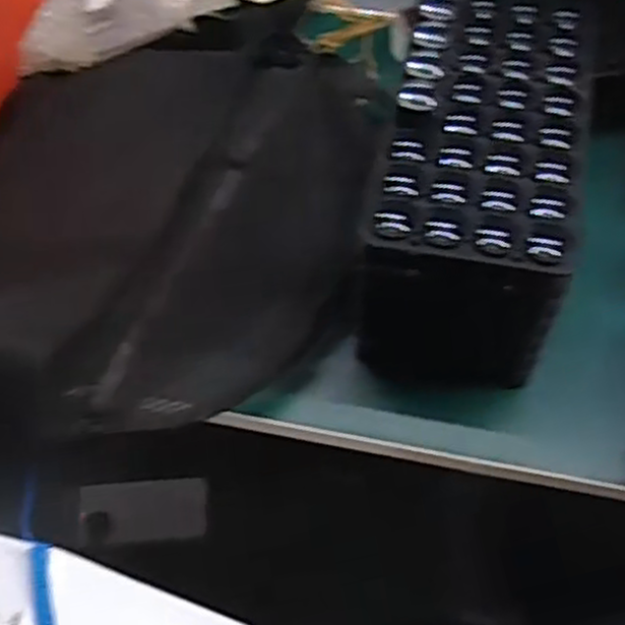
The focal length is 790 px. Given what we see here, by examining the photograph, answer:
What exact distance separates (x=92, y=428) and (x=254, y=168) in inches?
6.93

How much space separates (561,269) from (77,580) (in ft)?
0.949

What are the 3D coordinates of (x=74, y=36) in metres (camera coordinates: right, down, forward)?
(-0.166, -0.193, 0.571)

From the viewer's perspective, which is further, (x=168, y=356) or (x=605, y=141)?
(x=605, y=141)

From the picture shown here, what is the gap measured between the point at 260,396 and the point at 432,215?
5.79 inches

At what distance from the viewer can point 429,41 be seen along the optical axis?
41.8cm

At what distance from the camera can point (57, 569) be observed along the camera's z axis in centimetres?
41.0

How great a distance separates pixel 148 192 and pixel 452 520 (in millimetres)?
672

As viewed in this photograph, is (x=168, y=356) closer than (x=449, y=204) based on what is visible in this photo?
No

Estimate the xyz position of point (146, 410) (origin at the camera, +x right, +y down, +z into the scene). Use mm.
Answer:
(-88, 52, 426)

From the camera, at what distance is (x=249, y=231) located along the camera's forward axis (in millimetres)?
467

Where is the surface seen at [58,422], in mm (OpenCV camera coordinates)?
(-137, 59, 430)

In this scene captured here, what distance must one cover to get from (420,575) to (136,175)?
2.406ft

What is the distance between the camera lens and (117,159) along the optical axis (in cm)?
49.8

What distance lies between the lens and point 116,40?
0.575 meters

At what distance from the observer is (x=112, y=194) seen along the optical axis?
0.489 meters

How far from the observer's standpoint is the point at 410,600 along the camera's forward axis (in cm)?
104.3

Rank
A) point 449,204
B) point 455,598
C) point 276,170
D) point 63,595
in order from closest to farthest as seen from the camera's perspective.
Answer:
point 449,204, point 63,595, point 276,170, point 455,598

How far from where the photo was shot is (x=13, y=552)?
1.351 feet

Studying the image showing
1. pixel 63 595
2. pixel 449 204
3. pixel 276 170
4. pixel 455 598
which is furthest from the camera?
pixel 455 598

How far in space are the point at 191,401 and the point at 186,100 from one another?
7.72 inches

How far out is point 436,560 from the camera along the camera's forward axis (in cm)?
101.8
